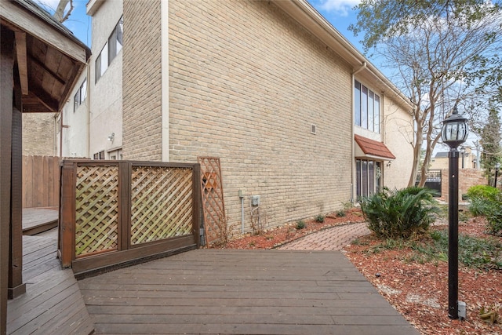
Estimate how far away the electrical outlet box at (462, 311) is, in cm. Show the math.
Opposite edges: (462, 301), (462, 319)
Physical size ≈ 18.4 cm
Apparent size = 319 - 301 = 18 px
Focal length ≈ 260 px
Depth = focal length · physical size / apparent size = 260 · 18.4 / 18 = 265.8 cm
